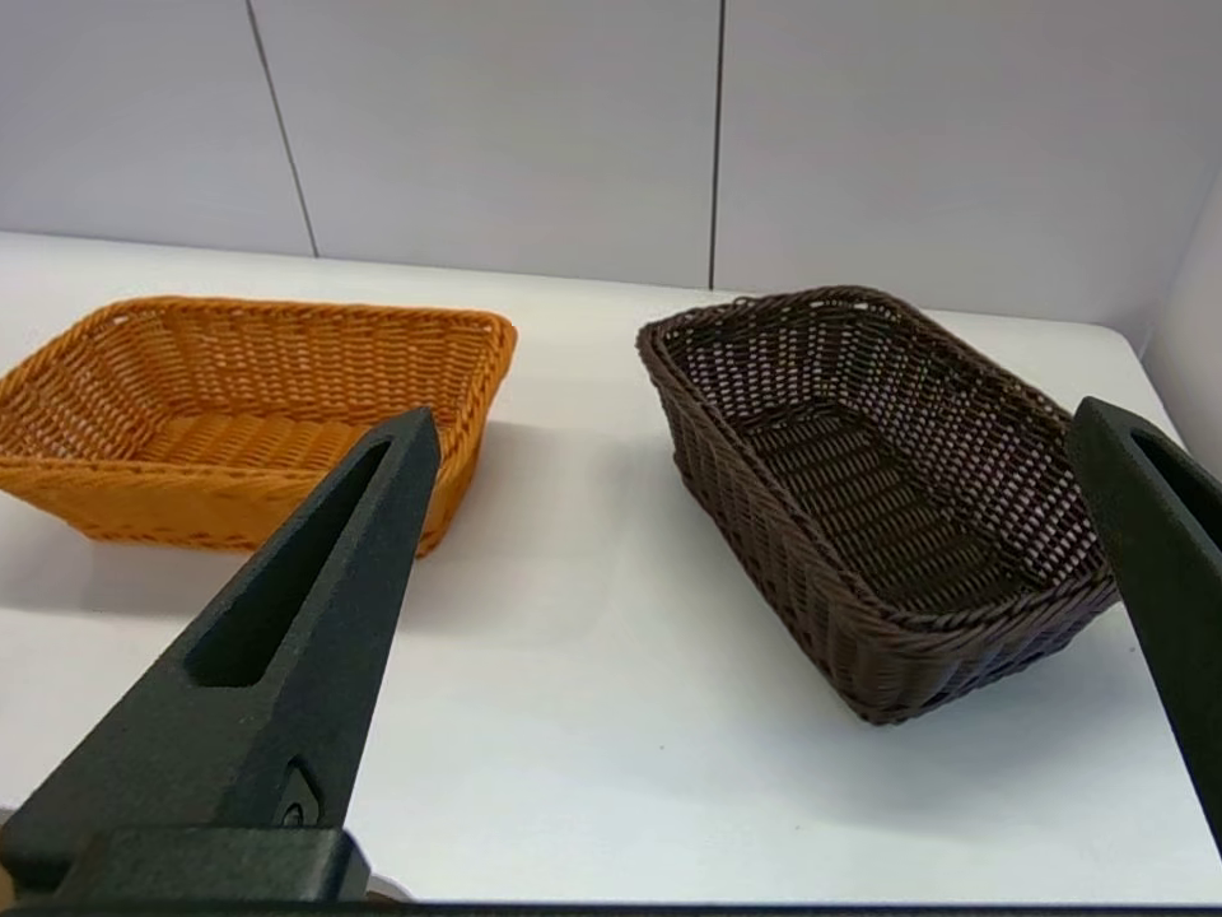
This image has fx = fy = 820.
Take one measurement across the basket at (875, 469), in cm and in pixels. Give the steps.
True span ≈ 19.7 cm
Edge pixels: (729, 543), (1052, 402)
Apparent span = √((1052 - 729)² + (543 - 402)²) = 352 px
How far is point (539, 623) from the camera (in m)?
0.444
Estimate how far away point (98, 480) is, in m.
0.425
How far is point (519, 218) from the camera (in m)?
0.733
